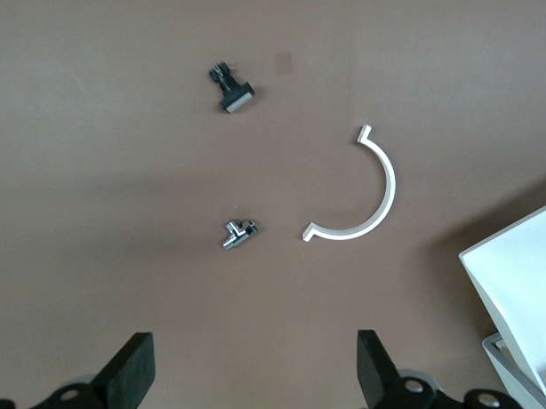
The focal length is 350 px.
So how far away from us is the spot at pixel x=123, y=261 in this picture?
around 56.3 cm
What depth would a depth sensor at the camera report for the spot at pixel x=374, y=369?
around 11.8 cm
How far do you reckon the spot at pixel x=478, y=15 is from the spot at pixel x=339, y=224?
around 34.9 cm
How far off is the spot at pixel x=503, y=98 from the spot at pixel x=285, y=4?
around 33.9 cm
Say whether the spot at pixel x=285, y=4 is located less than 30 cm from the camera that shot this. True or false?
false
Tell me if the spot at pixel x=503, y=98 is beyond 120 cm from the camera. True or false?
false
